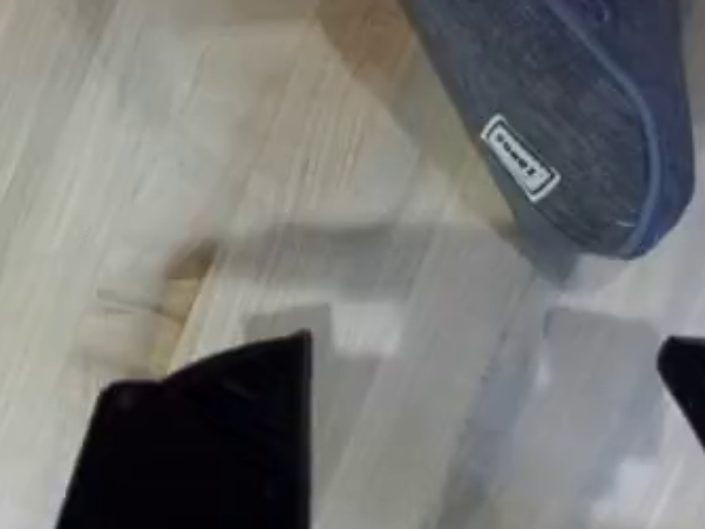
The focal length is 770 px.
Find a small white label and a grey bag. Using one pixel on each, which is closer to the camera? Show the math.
Small white label: at (538, 178), depth ≈ 31.7 cm
Grey bag: at (553, 39), depth ≈ 27.6 cm
Comparison: 27.6 < 31.7
Closer: grey bag
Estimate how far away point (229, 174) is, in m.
0.364
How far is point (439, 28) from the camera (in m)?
0.329
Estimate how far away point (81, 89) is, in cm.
37.0
